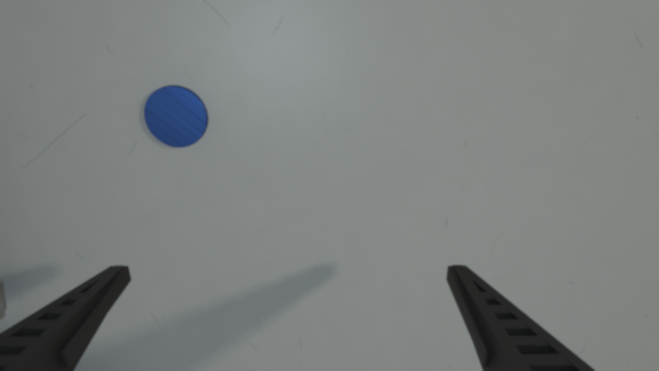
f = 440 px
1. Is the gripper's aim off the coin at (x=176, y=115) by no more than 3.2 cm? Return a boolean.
False
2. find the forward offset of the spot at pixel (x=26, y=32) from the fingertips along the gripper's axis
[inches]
1.2 in
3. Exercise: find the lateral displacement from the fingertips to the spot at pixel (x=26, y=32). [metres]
0.076 m left
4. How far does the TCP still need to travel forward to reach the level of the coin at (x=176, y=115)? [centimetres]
2.8 cm
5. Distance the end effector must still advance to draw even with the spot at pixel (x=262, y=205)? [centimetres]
3.0 cm
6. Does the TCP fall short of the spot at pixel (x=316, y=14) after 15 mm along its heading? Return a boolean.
True
